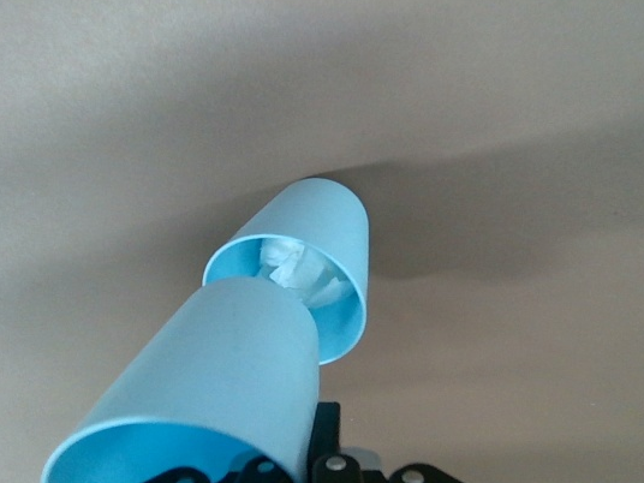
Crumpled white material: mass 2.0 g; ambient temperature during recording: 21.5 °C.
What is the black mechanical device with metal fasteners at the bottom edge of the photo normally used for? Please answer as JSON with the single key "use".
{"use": "gripping and holding objects"}
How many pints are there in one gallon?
Eight pints
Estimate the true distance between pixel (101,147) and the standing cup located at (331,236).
The distance separating pixel (101,147) and the standing cup located at (331,236) is roughly 16.2 centimeters.
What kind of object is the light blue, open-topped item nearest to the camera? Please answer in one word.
Cup
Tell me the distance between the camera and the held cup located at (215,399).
Seen from the camera, the held cup located at (215,399) lies at a depth of 11.7 centimeters.
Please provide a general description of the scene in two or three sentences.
Two light blue cups are seen close together against a plain greyish-brown surface, and the farther one contains crumpled white material. Black mechanical parts are visible at the bottom edge, and soft shadows fall across the surface.
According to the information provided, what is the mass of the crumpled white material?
2.0 g
